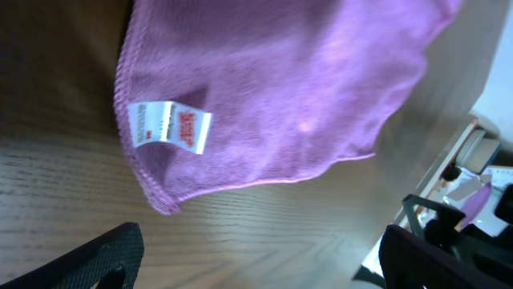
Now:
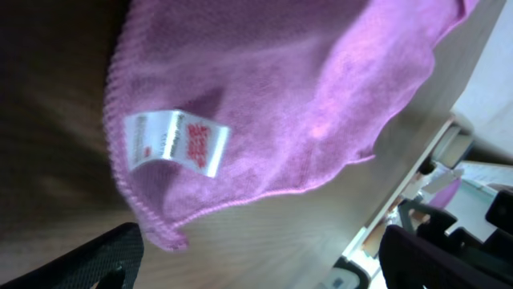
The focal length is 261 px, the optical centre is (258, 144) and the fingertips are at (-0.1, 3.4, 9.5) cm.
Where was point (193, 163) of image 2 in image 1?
[184, 143]
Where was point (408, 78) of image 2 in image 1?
[396, 77]
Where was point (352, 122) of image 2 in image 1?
[340, 118]
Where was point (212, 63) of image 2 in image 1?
[196, 64]
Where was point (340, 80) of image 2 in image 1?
[318, 78]
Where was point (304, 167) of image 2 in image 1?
[295, 159]
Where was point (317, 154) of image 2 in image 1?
[308, 147]
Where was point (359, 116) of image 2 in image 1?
[346, 112]
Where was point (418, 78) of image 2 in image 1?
[407, 77]
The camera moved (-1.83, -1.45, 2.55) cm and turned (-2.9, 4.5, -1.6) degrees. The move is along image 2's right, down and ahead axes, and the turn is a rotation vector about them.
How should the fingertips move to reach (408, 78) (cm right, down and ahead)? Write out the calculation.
In image 1: (396, 77)
Lens distortion: small
With the camera's turn undone = (396, 77) rotated by (2.9, -4.5, 1.6) degrees = (374, 69)
Shift in x = 374 − 408 = -34 px
Pixels from centre = 374 − 258 = 116 px
Depth = (focal length × move right − pixels from centre × move ahead) / shift = (261 × (-1.83) − 116 × 2.55) / (-34) = (-477.63 − 295.8) / (-34) = -773.43 / (-34) = 22.7 cm
Right of the camera ≈ 13.1 cm
Down from the camera ≈ -5.9 cm
Offset = (right, down, depth) − fingertips = (13.1, -5.9, 22.7) − (-0.1, 3.4, 9.5) = (13.2, -9.3, 13.2) cm
Between the fingers? no
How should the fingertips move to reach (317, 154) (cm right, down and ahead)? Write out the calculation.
In image 1: (308, 147)
Lens distortion: small
With the camera's turn undone = (308, 147) rotated by (2.9, -4.5, 1.6) degrees = (287, 135)
Shift in x = 287 − 317 = -30 px
Pixels from centre = 287 − 258 = 29 px
Depth = (focal length × move right − pixels from centre × move ahead) / shift = (261 × (-1.83) − 29 × 2.55) / (-30) = (-477.63 − 73.95) / (-30) = -551.58 / (-30) = 18.4 cm
Right of the camera = (x − centre x) × depth / focal length = (317 − 258) × 18.4 / 261 = 4.2 cm
Down from the camera = (y − centre y) × depth / focal length = (154 − 144) × 18.4 / 261 = 0.7 cm
Offset = (right, down, depth) − fingertips = (4.2, 0.7, 18.4) − (-0.1, 3.4, 9.5) = (4.3, -2.7, 8.9) cm
Between the fingers? no
